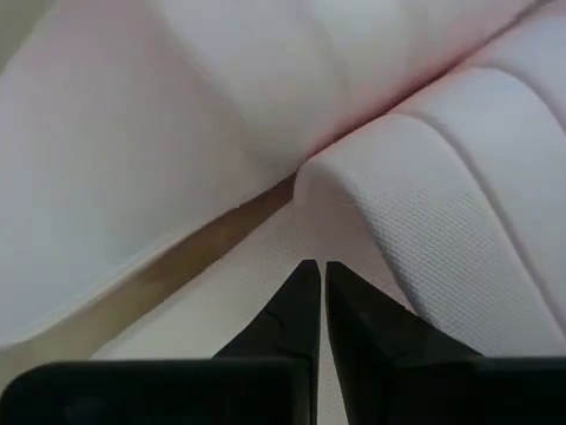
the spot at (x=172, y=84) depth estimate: 14.5 centimeters
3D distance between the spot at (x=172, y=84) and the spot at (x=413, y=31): 8.8 centimeters
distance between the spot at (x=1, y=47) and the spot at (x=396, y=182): 16.8 centimeters
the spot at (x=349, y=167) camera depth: 11.5 centimeters
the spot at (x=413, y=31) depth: 12.9 centimeters
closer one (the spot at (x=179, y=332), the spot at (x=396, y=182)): the spot at (x=396, y=182)
